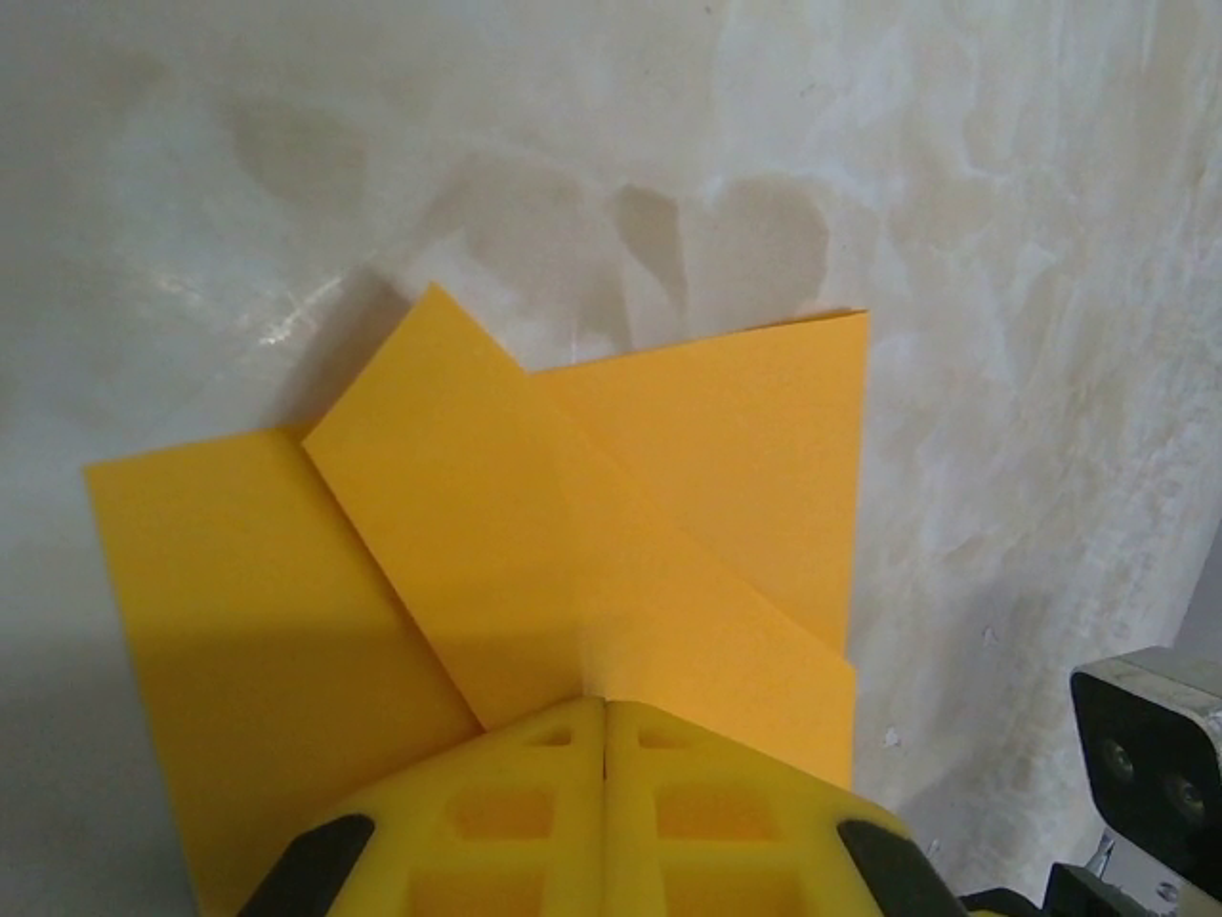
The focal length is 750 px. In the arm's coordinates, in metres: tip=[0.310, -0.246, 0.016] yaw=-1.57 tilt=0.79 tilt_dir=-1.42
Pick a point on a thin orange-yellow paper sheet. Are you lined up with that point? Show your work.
Thin orange-yellow paper sheet: at (554, 587)
Spot straight below the gripper: (592, 730)
Offset right in the picture ~ -0.008 m
Offset up in the picture ~ 0.024 m
Picture right, in the arm's axes = (cos(yaw), sin(yaw)) = (cos(-1.57), sin(-1.57)) = (0.001, -1.000)
Picture up, in the arm's axes = (-sin(yaw), cos(yaw)) = (1.000, 0.001)
Move = offset right * picture right + offset up * picture up = -0.008 * (0.001, -1.000) + 0.024 * (1.000, 0.001) = (0.024, 0.008) m
New position = tip + move = (0.310, -0.246) + (0.024, 0.008) = (0.334, -0.238) m
Distance to move = sqrt(0.024**2 + 0.008**2) = 0.025 m
Lined up (within 0.02 m)? 0.025 >= 0.02, so no
